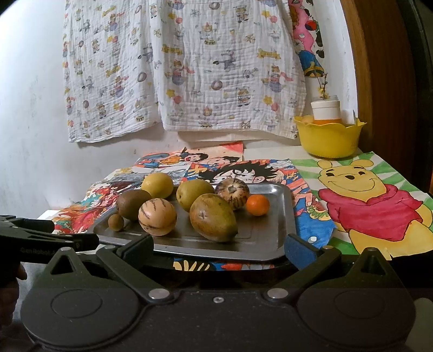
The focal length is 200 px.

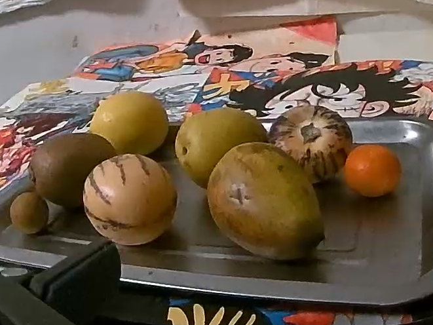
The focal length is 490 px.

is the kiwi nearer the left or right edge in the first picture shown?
left

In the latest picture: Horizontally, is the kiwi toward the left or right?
left

